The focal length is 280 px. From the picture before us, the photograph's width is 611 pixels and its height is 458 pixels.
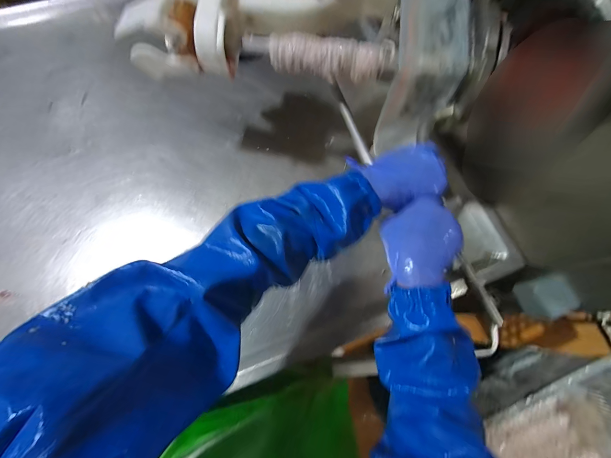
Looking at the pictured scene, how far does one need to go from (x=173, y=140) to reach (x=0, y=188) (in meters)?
0.407

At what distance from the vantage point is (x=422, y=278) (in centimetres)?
28.1

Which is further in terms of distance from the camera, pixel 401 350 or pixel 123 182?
pixel 123 182

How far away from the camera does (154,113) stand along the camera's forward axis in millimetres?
695

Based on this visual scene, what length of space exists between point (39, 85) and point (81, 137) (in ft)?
0.681

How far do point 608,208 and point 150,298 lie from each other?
0.626 meters

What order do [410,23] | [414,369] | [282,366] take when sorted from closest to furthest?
[414,369] < [410,23] < [282,366]

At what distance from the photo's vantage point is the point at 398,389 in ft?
0.912

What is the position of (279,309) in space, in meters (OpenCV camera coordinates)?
(-0.054, 0.165, 0.571)

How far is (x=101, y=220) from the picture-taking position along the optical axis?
2.029ft

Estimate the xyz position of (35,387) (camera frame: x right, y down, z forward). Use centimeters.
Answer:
(-14.8, 8.7, 15.2)

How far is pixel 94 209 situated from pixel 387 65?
0.665 m

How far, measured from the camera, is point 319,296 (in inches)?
22.91

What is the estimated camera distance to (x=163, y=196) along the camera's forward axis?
2.124 feet

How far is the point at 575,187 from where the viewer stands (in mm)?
459

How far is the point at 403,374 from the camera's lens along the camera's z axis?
276 millimetres

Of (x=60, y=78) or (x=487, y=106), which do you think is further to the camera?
(x=60, y=78)

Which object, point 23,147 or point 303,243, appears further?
point 23,147

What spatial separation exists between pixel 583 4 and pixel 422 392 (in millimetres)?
526

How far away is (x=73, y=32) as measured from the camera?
0.751 meters

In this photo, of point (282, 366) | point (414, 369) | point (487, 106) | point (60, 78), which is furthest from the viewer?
point (60, 78)

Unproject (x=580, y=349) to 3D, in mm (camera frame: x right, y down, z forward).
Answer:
(1359, 593, 1371)

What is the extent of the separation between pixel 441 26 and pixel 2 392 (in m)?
0.556
